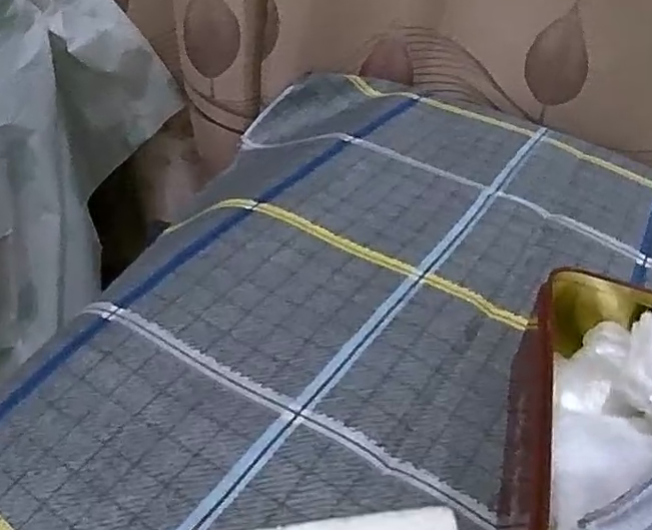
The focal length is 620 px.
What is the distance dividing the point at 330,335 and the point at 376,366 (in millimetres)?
27

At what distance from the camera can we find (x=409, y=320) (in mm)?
286

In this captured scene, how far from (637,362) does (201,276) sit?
202 millimetres

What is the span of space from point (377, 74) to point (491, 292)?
0.983ft

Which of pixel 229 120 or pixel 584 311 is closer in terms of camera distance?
pixel 584 311

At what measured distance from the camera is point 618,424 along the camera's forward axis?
0.194m

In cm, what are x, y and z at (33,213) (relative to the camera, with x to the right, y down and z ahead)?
(-33.5, -7.6, 66.5)

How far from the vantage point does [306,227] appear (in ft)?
1.111

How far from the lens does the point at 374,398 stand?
0.245 meters

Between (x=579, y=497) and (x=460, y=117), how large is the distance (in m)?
0.360

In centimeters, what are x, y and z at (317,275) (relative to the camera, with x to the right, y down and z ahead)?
(-0.4, 0.5, 30.8)

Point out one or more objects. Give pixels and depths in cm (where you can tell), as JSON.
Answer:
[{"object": "grey checked cloth", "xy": [286, 318], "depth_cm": 28.2}, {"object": "red tin", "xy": [517, 478]}, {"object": "leaf-print curtain", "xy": [587, 7], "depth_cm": 41.7}]

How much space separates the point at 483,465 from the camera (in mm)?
223

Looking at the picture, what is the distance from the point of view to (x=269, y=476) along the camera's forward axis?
0.213 meters

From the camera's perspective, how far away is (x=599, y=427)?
7.64 inches

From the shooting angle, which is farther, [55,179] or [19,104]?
[55,179]

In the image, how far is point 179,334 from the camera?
0.269 m

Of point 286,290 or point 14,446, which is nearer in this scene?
point 14,446
